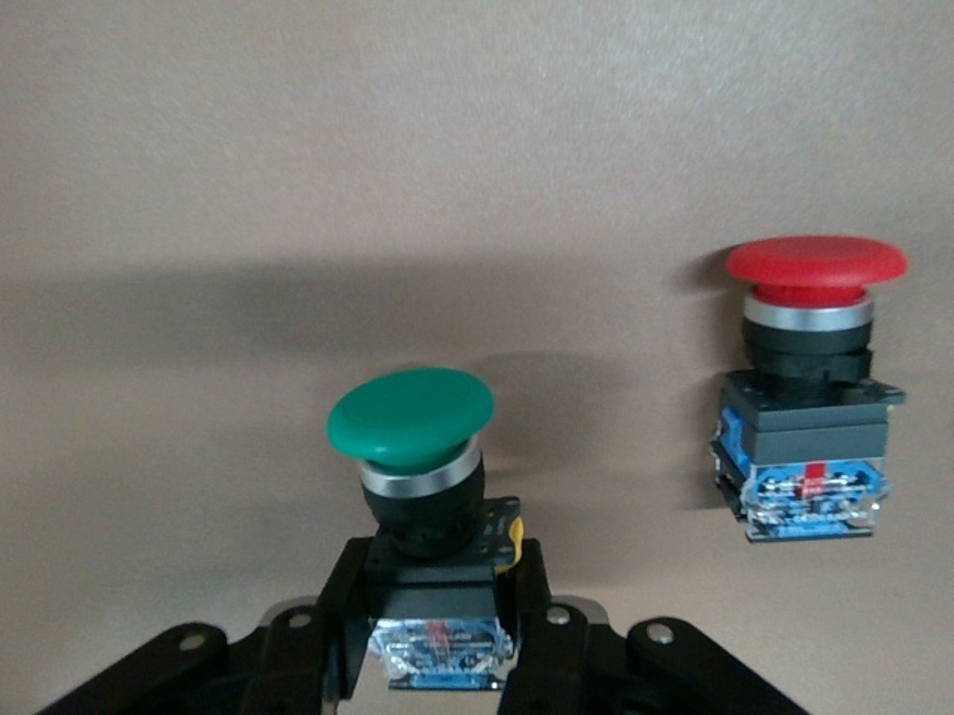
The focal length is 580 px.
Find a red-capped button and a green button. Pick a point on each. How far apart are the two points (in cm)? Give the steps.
Red-capped button: pixel (796, 271), depth ≈ 12.6 cm
Green button: pixel (406, 423), depth ≈ 12.2 cm
Offset in the image plane ≈ 9.2 cm
Depth offset = 12.6 - 12.2 = 0.4 cm
Distance = sqrt(offset in the image plane^2 + depth offset^2) = sqrt(9.2^2 + 0.4^2) = 9.2 cm
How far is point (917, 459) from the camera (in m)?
0.169
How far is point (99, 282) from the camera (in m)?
0.167
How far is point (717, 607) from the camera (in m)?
0.188
